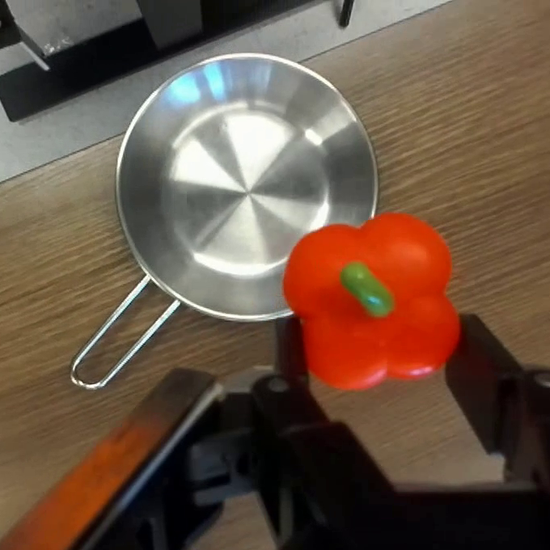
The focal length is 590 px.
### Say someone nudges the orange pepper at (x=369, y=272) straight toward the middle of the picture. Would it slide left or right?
left

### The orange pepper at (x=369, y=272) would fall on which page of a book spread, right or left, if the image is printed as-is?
right

